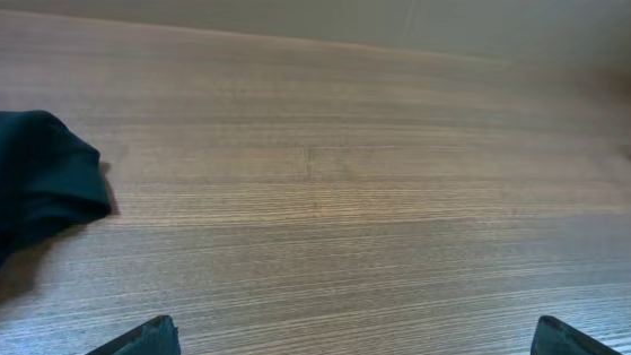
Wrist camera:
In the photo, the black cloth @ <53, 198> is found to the left of the gripper.
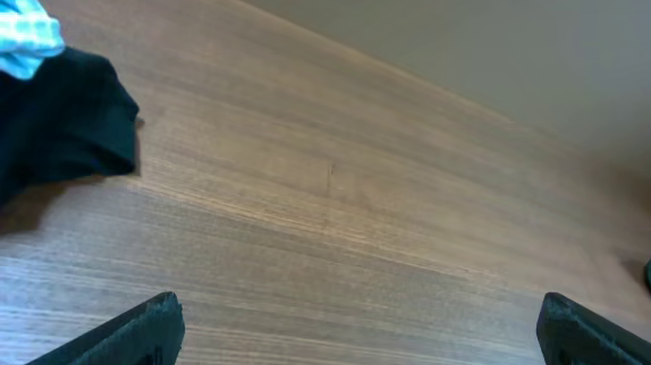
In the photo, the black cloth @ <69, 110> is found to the left of the gripper.
